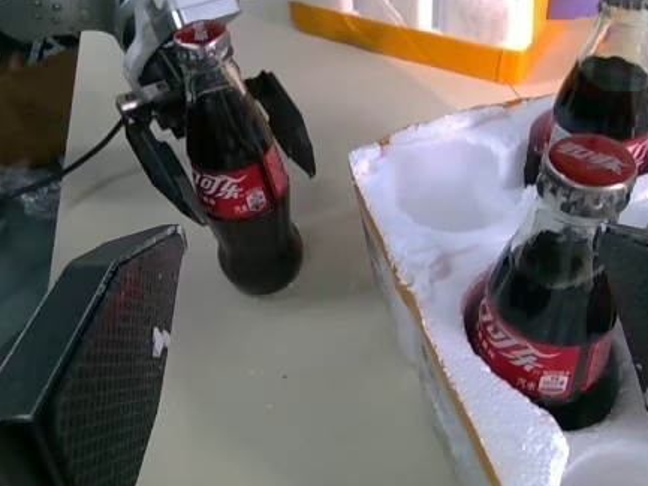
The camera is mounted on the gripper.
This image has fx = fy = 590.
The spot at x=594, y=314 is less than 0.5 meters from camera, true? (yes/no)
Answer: Yes
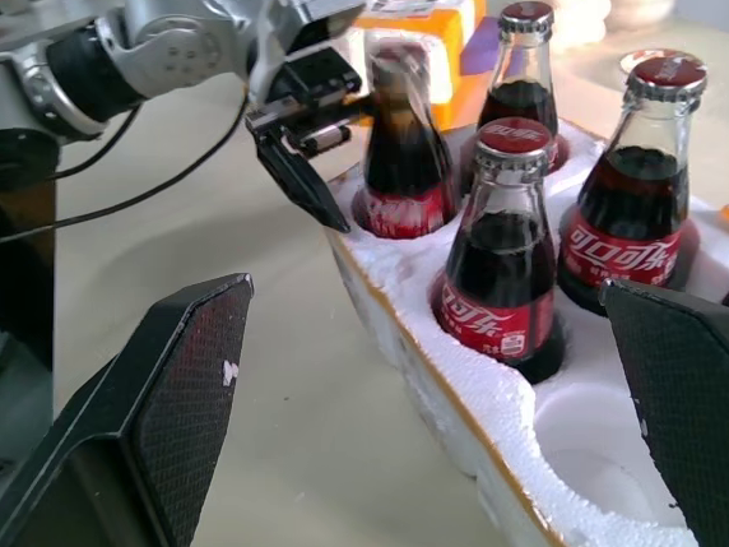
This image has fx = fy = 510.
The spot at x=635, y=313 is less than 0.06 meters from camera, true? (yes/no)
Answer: No
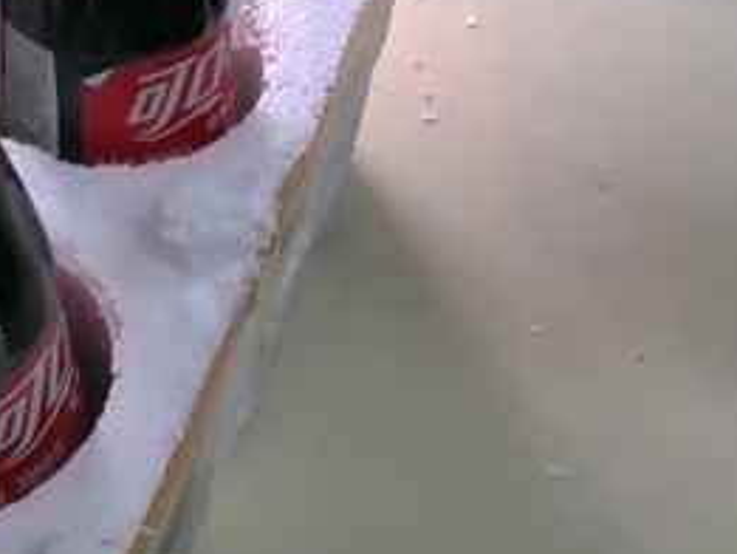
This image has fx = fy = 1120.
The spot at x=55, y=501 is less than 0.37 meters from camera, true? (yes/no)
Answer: Yes
